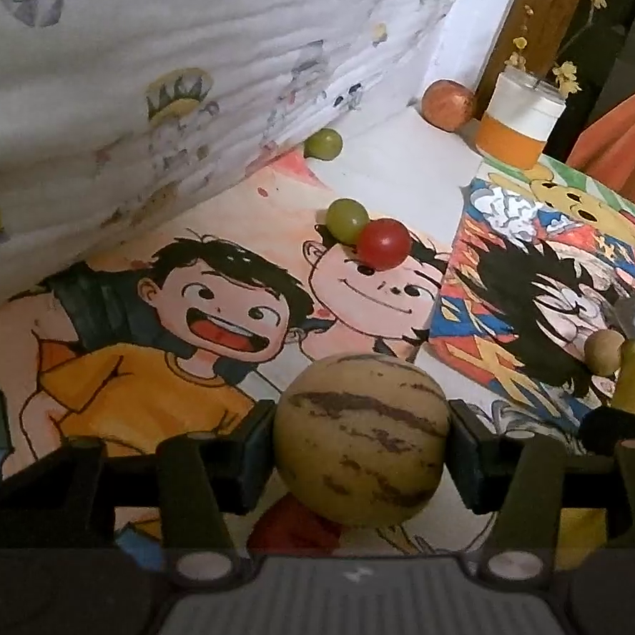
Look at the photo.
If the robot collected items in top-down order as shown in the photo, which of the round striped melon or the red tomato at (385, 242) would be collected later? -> the round striped melon
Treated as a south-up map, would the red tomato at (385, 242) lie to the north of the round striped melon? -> no
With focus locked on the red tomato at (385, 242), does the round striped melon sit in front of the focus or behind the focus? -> in front of the focus
